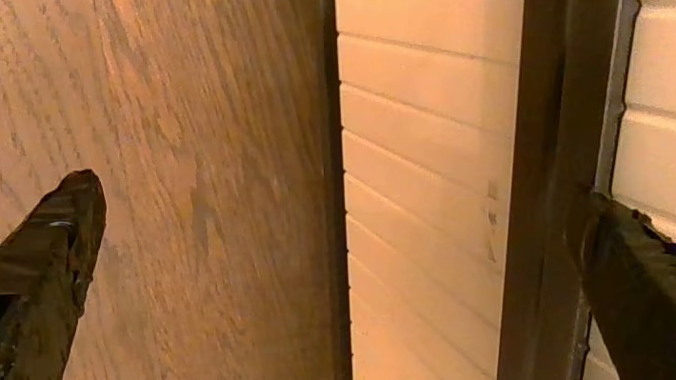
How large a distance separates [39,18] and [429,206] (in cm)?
23.9

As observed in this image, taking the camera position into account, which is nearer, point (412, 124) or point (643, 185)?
point (643, 185)

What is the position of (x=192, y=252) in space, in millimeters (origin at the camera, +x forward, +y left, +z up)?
(408, 99, -43)

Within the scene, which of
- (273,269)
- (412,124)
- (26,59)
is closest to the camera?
(412,124)

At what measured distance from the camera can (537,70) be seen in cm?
14.7

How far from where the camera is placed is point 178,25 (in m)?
0.362

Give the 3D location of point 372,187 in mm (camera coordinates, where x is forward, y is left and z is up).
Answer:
(272, -14, 1)

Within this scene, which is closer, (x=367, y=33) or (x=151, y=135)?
(x=367, y=33)

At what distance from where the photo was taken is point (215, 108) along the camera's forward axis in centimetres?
38.7

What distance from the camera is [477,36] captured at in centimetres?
18.8

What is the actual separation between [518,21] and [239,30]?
0.242m

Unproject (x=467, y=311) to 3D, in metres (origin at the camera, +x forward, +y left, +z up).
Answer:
(0.223, -0.045, -0.044)

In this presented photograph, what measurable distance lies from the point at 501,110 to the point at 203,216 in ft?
0.860

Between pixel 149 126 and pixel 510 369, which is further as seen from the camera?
pixel 149 126

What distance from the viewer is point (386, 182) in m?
0.260

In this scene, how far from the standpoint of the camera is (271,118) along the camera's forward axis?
0.406 m

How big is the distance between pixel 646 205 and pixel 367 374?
8.44 inches

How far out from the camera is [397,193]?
0.253 metres

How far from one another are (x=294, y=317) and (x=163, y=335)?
101 millimetres

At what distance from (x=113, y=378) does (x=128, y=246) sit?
9.9 centimetres

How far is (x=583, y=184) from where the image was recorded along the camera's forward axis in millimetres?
144

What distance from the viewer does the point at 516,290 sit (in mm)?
167

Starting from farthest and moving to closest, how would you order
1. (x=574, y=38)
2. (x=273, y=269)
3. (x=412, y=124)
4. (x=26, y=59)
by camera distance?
1. (x=273, y=269)
2. (x=26, y=59)
3. (x=412, y=124)
4. (x=574, y=38)
